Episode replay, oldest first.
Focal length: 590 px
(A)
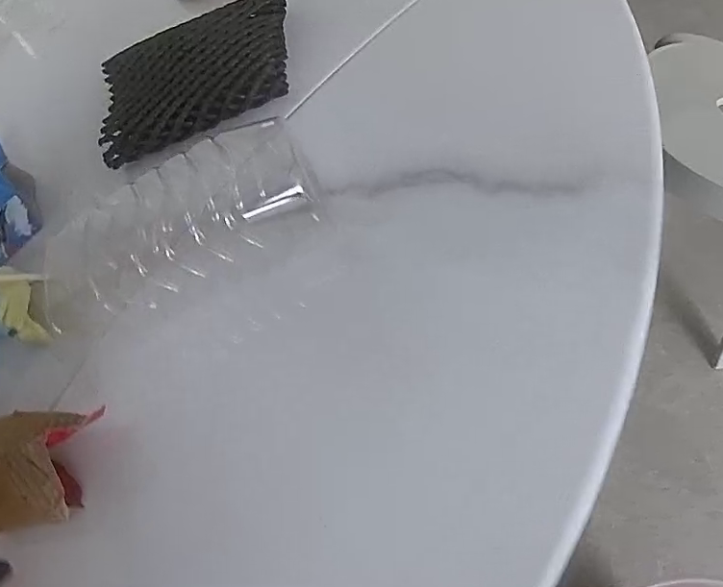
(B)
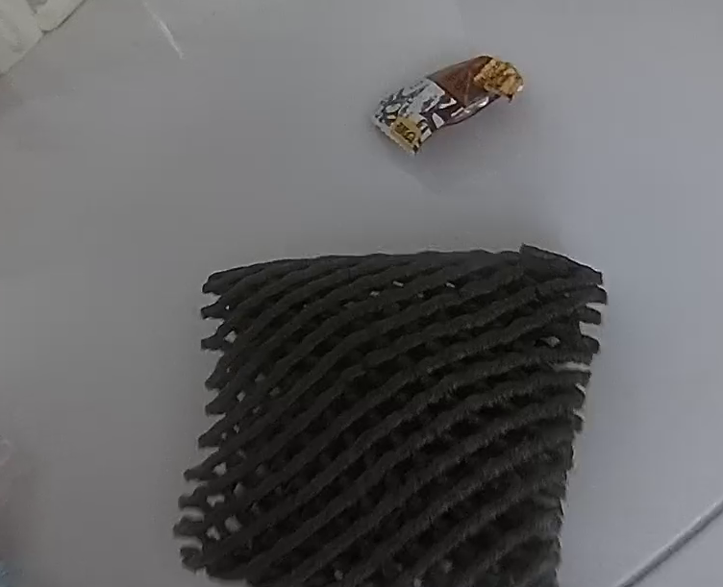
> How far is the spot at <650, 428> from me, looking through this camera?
approximately 15.7 cm
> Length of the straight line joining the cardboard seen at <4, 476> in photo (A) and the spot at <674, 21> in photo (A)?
approximately 164.3 cm
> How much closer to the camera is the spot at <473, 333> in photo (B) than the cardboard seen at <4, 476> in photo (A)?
4.7 cm
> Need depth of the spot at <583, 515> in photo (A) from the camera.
approximately 18.7 cm
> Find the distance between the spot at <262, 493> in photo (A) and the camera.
approximately 22.3 cm
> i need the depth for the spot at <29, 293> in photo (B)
approximately 29.8 cm
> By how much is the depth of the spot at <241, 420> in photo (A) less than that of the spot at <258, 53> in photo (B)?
9.4 cm
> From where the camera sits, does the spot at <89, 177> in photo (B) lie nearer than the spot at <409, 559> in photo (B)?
no
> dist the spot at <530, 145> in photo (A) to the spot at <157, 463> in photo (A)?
approximately 22.0 cm
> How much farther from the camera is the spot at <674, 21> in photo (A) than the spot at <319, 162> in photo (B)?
102.4 cm
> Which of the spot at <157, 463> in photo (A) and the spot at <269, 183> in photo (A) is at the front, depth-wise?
the spot at <157, 463> in photo (A)
